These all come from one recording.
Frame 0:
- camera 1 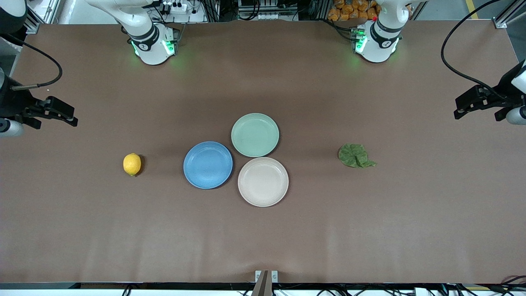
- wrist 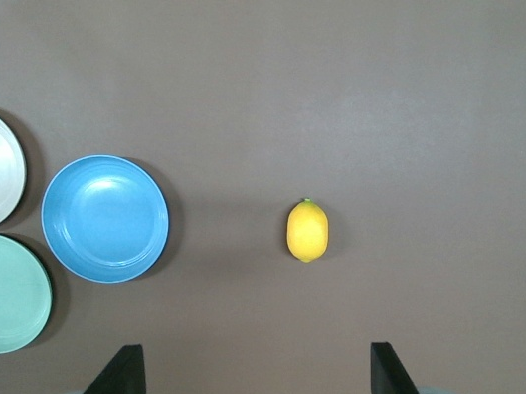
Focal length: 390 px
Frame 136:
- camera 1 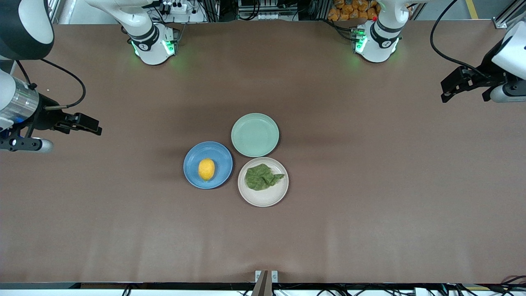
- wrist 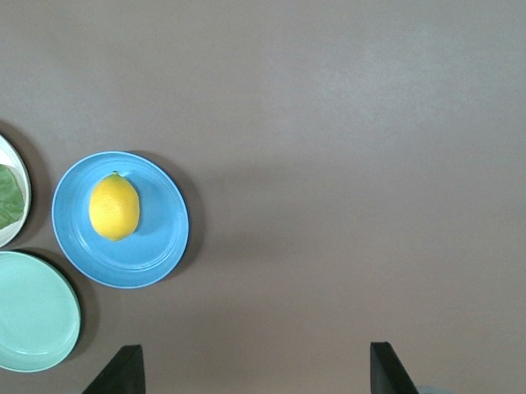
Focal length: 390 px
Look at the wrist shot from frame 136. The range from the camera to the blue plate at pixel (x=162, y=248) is 56.1 cm.
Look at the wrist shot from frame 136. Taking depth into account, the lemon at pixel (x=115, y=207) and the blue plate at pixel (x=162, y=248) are 9.5 cm apart.
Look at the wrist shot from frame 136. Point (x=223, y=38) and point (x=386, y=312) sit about 44.2 cm from each other.
